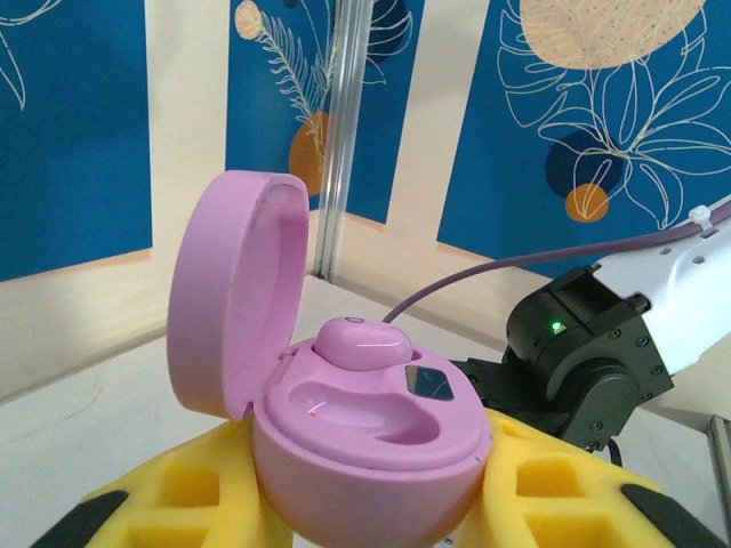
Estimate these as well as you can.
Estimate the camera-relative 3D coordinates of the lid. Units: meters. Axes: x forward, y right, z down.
(0.071, -0.021, -0.009)
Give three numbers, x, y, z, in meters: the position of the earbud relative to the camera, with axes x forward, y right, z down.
(0.091, -0.002, 0.014)
